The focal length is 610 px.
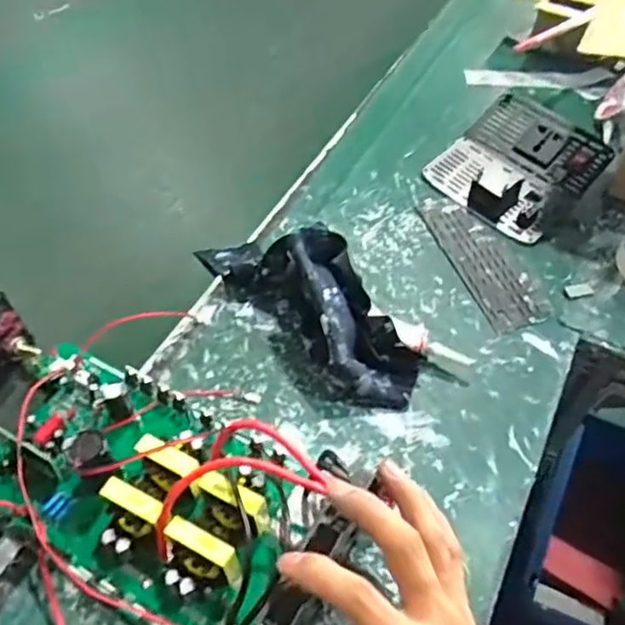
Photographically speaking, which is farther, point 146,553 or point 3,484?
point 3,484

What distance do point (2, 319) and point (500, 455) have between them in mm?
364

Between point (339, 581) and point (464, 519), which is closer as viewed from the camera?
point (339, 581)

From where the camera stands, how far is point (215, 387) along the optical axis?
457 millimetres

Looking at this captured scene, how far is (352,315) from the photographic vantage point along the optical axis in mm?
450

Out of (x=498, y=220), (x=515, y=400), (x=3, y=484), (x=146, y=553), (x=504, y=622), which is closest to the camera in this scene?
(x=146, y=553)

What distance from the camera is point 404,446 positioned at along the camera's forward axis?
17.02 inches

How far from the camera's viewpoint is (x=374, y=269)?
1.749 feet

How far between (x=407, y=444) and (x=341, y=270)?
0.444 ft

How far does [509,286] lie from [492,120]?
20.3 cm

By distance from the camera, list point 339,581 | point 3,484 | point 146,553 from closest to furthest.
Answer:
1. point 339,581
2. point 146,553
3. point 3,484

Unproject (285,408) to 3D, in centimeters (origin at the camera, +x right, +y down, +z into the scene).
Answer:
(-2.0, 7.0, 44.8)

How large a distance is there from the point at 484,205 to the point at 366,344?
21.5 cm

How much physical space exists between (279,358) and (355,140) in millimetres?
284

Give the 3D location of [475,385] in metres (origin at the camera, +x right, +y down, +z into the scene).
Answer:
(0.124, 0.055, 0.465)

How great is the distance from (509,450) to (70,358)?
329 millimetres

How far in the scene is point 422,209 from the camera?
1.894 ft

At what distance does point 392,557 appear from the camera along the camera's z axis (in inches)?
12.25

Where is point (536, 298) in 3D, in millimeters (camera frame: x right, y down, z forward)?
(189, -12, 516)

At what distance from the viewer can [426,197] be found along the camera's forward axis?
0.587 metres

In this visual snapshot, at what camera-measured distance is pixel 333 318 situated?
43.2 centimetres

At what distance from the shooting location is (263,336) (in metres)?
0.487

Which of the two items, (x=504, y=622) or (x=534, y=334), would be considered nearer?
(x=534, y=334)
